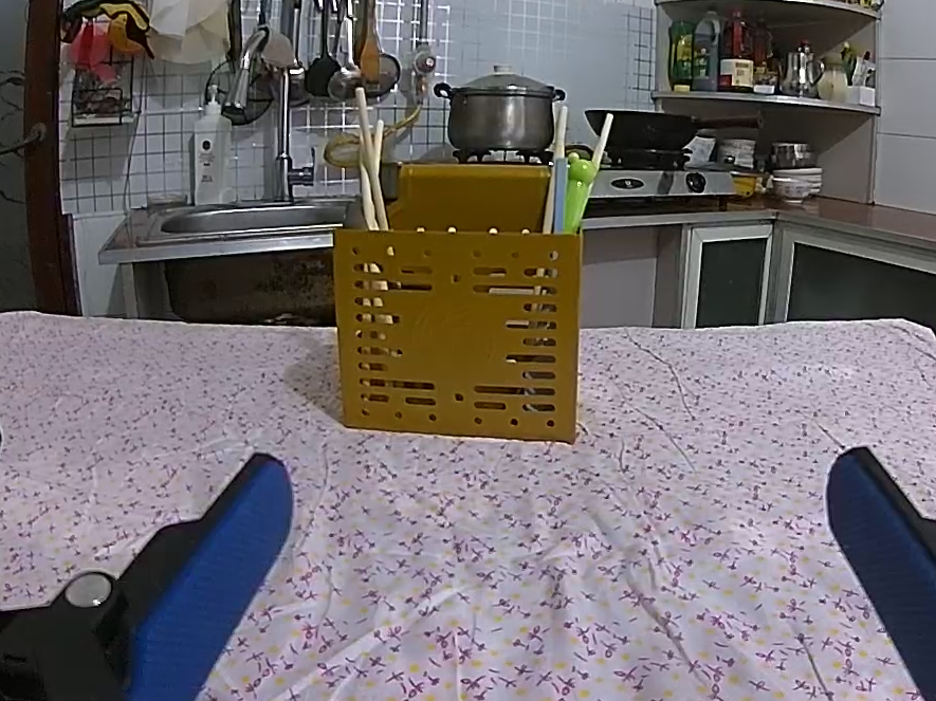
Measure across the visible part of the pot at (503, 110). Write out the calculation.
Actual size ≈ 22.8 cm
Edges: (449, 111), (552, 109)
Size in the image = √((552 − 449)² + (111 − 109)²) = 103 px
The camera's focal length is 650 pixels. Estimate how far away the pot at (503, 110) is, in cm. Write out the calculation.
Depth = focal length × actual size ÷ size in the image = 650 × 22.8 ÷ 103 = 143.9 cm
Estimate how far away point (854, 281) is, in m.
1.444
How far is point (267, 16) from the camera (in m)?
1.374
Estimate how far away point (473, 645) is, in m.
0.214
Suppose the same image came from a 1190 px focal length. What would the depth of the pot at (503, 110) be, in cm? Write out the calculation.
Depth = focal length × actual size ÷ size in the image = 1190 × 22.8 ÷ 103 = 263.4 cm
